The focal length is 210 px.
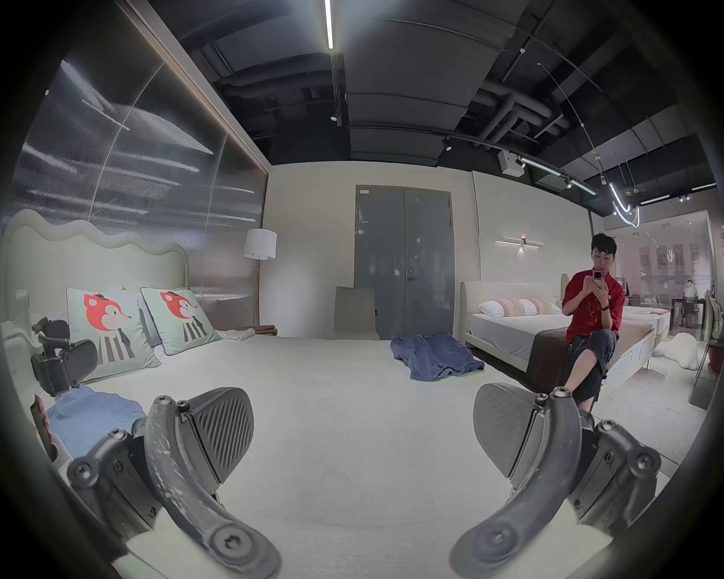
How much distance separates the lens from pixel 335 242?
2865 mm

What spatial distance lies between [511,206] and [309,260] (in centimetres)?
340.1

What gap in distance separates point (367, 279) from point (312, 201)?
54.50 inches

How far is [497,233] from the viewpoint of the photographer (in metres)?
2.866

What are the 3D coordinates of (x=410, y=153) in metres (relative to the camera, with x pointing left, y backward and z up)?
(-0.708, -2.656, 1.987)

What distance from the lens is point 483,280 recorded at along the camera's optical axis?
9.386ft

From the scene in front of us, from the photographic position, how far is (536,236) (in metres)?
2.872

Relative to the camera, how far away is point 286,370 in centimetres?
76.1

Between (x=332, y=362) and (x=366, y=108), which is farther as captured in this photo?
(x=366, y=108)

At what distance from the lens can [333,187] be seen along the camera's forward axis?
2870 mm

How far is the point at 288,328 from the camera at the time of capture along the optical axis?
2.804m

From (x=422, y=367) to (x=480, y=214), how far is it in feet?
9.928

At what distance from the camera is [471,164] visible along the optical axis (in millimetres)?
2881

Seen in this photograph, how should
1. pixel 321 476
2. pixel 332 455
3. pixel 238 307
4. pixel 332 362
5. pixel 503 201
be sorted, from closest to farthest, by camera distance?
1. pixel 321 476
2. pixel 332 455
3. pixel 332 362
4. pixel 238 307
5. pixel 503 201

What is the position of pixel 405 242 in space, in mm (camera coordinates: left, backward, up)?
(-610, -2894, 660)

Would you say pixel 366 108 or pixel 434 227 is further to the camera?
pixel 434 227

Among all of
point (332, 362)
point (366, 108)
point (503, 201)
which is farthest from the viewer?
point (503, 201)

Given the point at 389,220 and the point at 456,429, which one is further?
the point at 389,220

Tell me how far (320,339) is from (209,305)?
1322 millimetres

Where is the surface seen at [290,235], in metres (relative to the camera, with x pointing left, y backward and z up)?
(0.999, -2.843, 0.761)

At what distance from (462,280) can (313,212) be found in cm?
234.4

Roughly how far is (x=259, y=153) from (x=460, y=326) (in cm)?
377.9

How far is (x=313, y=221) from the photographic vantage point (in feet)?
9.381
